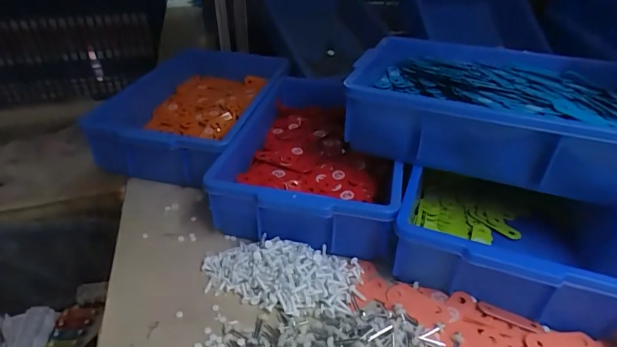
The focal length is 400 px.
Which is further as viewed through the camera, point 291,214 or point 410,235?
point 291,214

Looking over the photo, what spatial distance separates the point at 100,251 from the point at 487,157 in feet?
2.987

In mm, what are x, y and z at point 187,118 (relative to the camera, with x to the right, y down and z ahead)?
(-220, -99, 733)

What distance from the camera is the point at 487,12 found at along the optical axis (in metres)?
1.017

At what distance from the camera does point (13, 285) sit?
1011 millimetres

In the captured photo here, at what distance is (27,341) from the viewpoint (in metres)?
0.945

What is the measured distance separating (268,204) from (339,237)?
0.323ft

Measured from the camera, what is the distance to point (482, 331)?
42.9 centimetres

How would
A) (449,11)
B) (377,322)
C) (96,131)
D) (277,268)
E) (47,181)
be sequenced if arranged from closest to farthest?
(377,322), (277,268), (96,131), (449,11), (47,181)

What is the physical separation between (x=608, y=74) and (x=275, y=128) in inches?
19.41

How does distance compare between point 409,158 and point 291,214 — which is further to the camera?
point 409,158

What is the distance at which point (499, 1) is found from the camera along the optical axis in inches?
39.56

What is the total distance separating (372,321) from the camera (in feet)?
1.357

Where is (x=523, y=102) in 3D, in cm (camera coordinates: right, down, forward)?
(26.8, -8.8, 50.2)

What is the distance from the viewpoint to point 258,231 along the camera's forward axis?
0.518m

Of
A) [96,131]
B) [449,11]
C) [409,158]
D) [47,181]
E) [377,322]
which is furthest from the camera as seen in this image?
[47,181]

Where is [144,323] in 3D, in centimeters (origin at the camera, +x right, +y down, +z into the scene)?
(-17.8, 16.2, 43.5)

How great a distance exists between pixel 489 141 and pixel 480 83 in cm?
11.7

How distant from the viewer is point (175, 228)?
55.5 centimetres

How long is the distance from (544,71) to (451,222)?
264mm

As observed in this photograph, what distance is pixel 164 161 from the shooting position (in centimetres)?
58.2

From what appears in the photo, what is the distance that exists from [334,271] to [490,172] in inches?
8.95

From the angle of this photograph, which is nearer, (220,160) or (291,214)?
(291,214)
